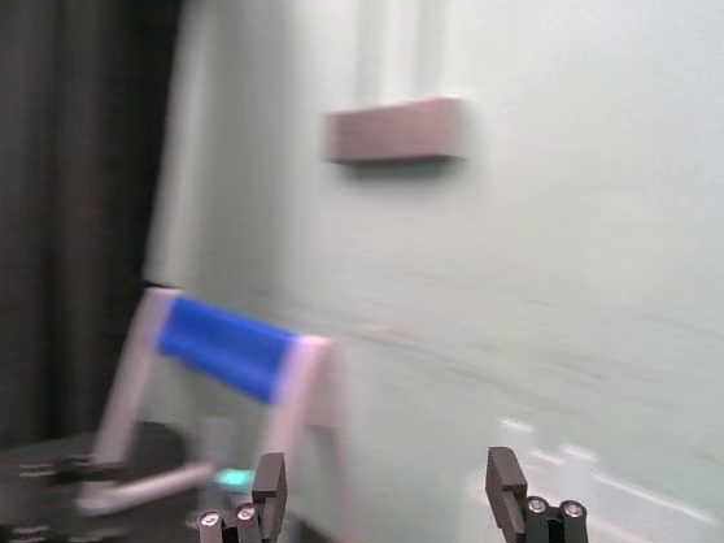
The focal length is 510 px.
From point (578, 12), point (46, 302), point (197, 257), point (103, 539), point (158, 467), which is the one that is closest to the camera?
point (103, 539)

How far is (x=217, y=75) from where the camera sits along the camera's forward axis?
128.0cm

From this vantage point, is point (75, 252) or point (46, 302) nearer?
point (75, 252)

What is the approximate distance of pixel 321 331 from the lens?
3.340 ft

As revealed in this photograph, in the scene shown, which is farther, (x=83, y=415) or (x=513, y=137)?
(x=83, y=415)

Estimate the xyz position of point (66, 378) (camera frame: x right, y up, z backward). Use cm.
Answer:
(-55.6, -20.2, -94.3)

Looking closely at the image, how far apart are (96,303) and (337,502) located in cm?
64.9

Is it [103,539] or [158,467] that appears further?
[158,467]

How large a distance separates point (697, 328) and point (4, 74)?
1.285 m

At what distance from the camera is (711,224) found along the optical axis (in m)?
0.566

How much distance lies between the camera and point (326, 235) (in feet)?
3.302

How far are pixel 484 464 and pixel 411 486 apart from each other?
6.22 inches

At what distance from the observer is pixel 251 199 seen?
3.883 ft

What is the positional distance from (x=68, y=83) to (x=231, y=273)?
517 millimetres

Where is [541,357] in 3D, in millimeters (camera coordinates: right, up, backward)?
(247, -119, -700)

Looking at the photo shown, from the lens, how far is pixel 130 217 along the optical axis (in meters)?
0.982

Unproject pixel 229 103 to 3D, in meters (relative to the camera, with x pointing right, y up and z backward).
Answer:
(-0.322, 0.407, -1.244)

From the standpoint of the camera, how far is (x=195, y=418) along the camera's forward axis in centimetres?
138.4

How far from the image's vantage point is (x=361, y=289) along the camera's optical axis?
0.938 m

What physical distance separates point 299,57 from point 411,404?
726 mm

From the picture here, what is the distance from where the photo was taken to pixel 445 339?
0.811 m

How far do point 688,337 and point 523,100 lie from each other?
374mm

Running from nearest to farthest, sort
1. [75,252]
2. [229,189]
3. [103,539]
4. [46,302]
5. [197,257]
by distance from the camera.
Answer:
1. [103,539]
2. [75,252]
3. [46,302]
4. [229,189]
5. [197,257]
